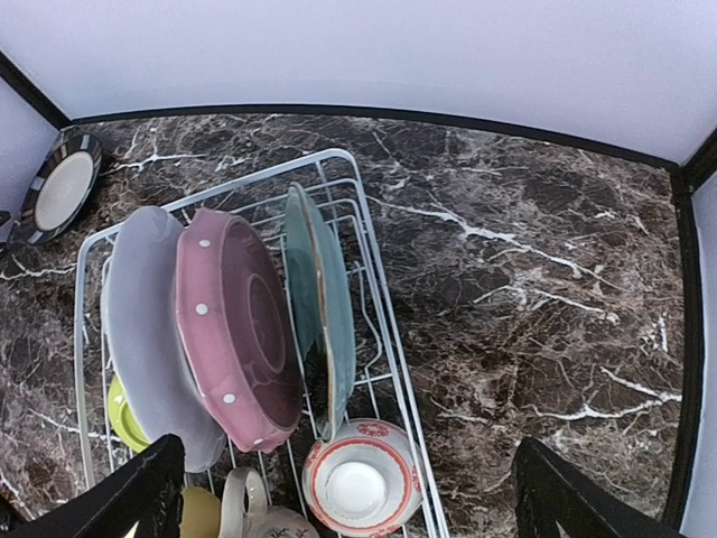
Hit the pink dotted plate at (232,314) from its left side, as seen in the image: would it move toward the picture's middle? yes
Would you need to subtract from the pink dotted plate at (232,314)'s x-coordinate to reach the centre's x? no
